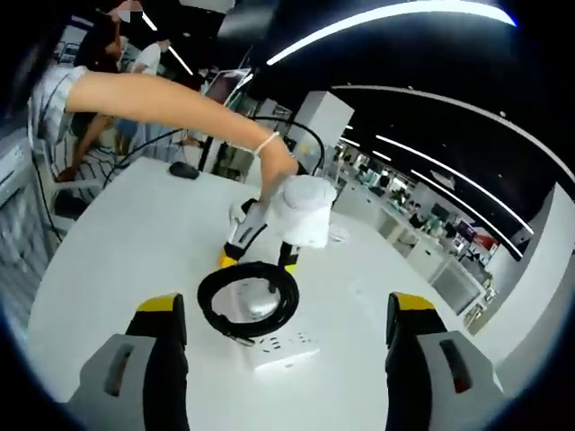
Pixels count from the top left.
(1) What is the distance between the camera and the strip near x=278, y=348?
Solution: about 18.2 cm
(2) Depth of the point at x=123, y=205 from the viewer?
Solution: about 28.2 cm
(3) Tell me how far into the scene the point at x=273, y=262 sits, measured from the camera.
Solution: about 37.4 cm
